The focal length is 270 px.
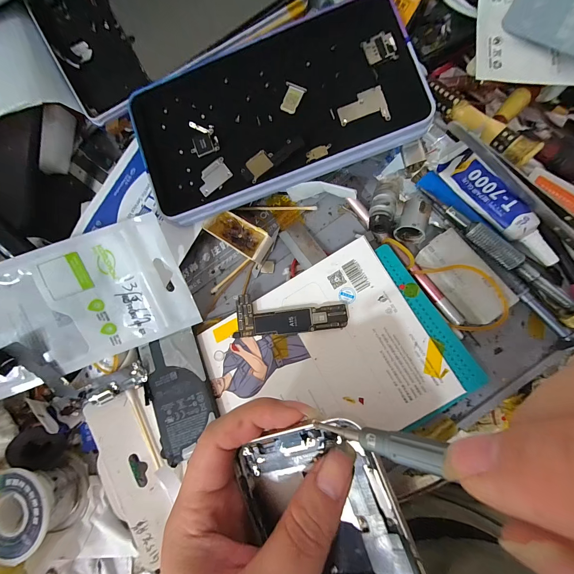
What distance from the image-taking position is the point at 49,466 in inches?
7.40

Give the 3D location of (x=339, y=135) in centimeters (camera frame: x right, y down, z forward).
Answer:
(3.5, -10.0, 17.8)

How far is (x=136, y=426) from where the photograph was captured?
0.627 ft

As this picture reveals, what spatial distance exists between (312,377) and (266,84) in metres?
0.204

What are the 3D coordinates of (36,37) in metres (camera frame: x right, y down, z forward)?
(-0.182, -0.181, 0.196)

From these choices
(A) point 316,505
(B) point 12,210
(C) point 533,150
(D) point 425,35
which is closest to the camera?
(A) point 316,505

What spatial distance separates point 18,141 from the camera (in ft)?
0.620

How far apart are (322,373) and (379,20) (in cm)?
23.3

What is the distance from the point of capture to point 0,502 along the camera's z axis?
17.3 centimetres

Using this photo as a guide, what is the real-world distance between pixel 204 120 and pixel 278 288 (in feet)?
0.422

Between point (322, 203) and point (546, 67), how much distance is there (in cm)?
15.7

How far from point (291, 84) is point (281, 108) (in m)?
0.017

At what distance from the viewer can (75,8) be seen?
0.656ft

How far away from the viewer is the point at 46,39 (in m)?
0.198

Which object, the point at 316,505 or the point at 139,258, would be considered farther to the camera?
the point at 139,258

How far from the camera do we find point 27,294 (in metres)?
0.169

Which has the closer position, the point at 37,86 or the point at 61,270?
the point at 61,270

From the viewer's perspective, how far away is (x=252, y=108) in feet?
0.612

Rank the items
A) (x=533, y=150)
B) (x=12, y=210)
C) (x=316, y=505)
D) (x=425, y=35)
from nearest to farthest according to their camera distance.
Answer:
1. (x=316, y=505)
2. (x=533, y=150)
3. (x=12, y=210)
4. (x=425, y=35)

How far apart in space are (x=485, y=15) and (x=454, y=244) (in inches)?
5.67

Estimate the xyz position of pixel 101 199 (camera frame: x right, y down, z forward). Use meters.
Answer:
(-0.136, -0.064, 0.198)

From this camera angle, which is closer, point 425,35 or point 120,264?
point 120,264

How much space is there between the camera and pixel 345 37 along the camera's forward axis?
0.588 ft
